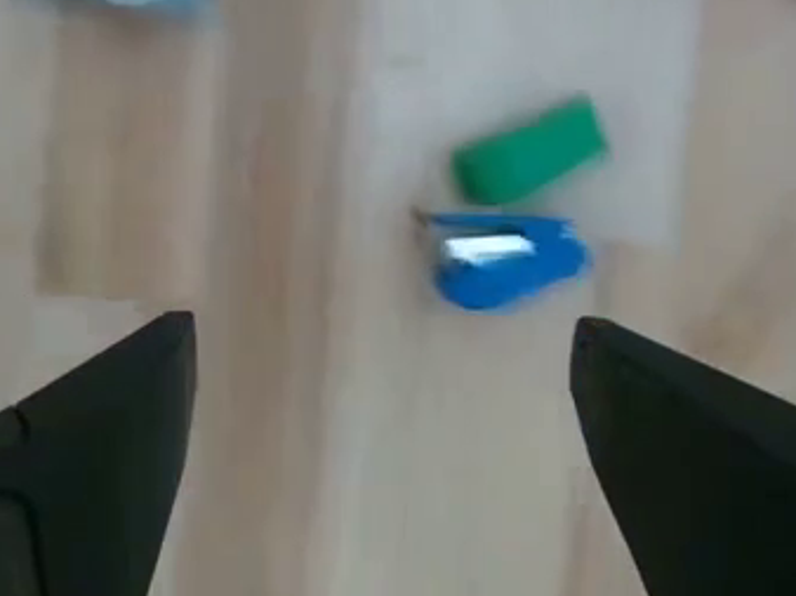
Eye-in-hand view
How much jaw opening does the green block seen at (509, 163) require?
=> 16 mm
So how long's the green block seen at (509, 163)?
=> 39 mm
